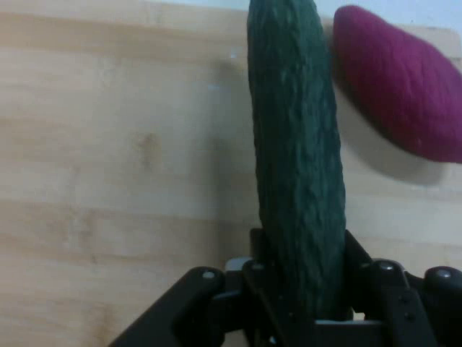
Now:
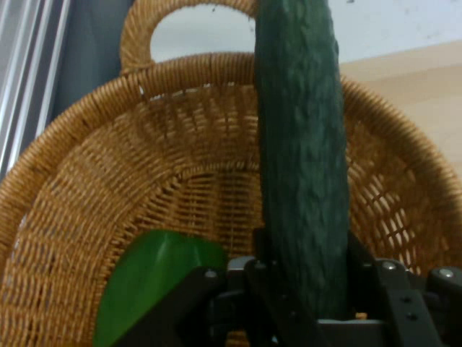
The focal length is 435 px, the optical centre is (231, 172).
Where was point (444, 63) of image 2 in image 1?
[31, 13]
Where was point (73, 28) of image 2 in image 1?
out of view
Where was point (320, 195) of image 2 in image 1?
moved
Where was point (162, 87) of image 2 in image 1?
out of view
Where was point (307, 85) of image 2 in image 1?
moved
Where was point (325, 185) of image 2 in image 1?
moved
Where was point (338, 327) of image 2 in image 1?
on the gripper
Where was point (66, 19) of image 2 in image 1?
out of view
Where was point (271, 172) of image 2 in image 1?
moved
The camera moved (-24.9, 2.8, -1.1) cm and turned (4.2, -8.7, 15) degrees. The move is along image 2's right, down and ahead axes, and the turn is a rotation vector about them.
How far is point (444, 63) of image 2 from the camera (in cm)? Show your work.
Same point in image 1: (31, 13)
Lens distortion: small
Corrected for the turn = (31, 13) rotated by (-4.2, 8.7, -15) degrees = (82, 100)
Shift in x = 82 - 444 = -362 px
Pixels from centre = 82 - 231 = -149 px
Depth = (focal length * move right - pixels from centre * move ahead) / shift = (435 * (-24.9) - (-149) * (-1.1)) / (-362) = (-10831.5 - 163.9) / (-362) = -10995.4 / (-362) = 30.4 cm
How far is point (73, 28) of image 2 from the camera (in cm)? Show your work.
Same point in image 1: out of view, so can't triangulate
Depth: about 38.4 cm
